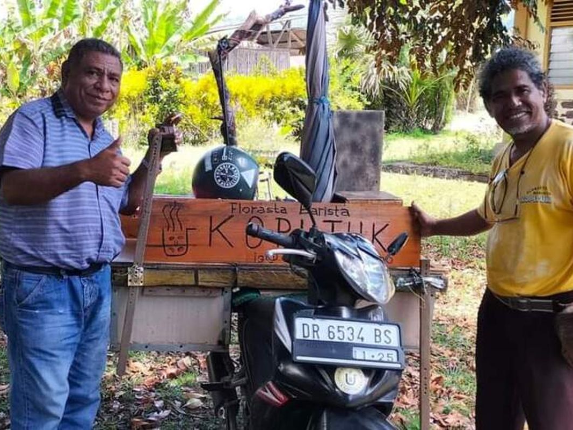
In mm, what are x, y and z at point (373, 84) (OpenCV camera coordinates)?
(2082, -3130, 16036)

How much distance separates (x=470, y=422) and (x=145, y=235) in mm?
2175

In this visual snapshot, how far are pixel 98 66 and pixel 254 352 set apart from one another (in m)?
1.26

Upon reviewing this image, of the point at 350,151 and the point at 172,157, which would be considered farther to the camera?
the point at 172,157

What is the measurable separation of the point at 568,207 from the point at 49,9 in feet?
37.6

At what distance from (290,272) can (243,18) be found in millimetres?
26985

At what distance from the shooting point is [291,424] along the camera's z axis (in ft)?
7.29

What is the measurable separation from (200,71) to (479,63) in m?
13.8

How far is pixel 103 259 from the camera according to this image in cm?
245

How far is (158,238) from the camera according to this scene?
8.96 ft

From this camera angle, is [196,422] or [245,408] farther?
[196,422]

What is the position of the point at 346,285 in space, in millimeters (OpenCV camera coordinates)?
(185, 219, 2078)

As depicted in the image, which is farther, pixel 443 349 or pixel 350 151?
pixel 443 349

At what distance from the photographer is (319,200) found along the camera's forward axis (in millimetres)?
3064

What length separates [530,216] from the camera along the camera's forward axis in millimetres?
2375

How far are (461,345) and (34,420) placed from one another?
323 centimetres

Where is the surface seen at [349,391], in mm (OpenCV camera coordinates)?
(185, 512, 1951)

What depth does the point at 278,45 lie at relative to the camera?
1814cm

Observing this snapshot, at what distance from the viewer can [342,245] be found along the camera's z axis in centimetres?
210

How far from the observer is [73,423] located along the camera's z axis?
2.65m

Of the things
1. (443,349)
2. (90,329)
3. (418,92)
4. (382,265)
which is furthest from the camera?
(418,92)

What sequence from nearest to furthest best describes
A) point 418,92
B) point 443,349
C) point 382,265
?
point 382,265 < point 443,349 < point 418,92

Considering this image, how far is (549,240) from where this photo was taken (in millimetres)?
2358
